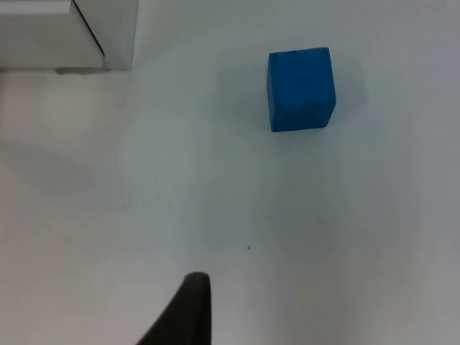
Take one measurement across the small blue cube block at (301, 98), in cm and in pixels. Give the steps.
Physical span ≈ 6.7 cm
Endpoints: (297, 50), (304, 129)
Span in pixels = √((304 - 297)² + (129 - 50)²) = 79 px
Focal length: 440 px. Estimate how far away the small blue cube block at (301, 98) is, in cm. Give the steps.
Depth = focal length · physical span / span in pixels = 440 · 6.7 / 79 = 37.3 cm
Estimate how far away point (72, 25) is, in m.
0.343
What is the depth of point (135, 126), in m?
0.401
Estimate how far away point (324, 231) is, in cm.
36.3
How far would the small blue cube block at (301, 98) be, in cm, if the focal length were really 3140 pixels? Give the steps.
Depth = focal length · physical span / span in pixels = 3140 · 6.7 / 79 = 266.3 cm
